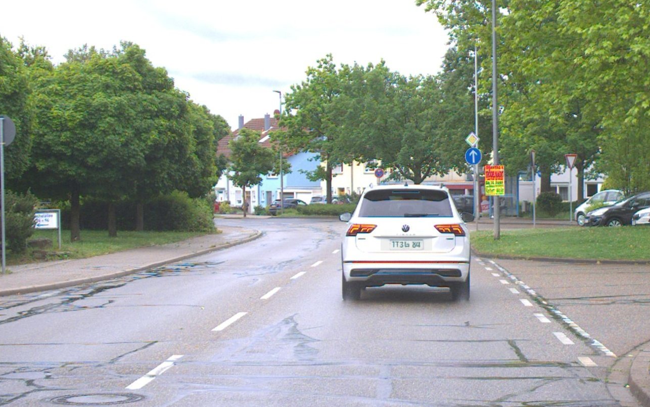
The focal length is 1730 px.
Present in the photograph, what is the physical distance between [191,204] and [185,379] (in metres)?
54.6

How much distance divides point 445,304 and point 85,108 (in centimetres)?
2796

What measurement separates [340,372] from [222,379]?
1082 millimetres

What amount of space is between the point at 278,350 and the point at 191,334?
2.27 m

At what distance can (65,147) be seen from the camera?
4979 centimetres

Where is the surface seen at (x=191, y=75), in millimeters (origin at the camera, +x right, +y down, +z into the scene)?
(-4033, -3826, 52564)

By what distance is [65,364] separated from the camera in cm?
1561

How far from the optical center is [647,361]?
49.1 feet

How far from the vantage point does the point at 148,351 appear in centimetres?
1675

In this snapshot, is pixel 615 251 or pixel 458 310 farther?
pixel 615 251

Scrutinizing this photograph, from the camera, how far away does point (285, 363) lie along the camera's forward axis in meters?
15.4

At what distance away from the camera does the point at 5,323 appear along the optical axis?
2090 centimetres

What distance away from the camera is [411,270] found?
23.3m

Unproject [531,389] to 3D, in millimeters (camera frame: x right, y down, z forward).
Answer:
(1612, 1436, 13426)

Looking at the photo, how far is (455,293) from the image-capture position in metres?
25.6

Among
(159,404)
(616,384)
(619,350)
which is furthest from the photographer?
(619,350)

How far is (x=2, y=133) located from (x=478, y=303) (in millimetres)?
21572

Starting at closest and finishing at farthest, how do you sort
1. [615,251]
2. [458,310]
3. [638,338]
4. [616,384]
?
[616,384] < [638,338] < [458,310] < [615,251]

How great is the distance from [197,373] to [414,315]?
277 inches

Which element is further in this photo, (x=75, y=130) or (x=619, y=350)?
(x=75, y=130)

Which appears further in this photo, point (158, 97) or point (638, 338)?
point (158, 97)

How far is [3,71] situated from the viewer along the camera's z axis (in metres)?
43.2

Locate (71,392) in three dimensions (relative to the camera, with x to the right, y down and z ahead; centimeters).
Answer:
(-196, 145, 1345)
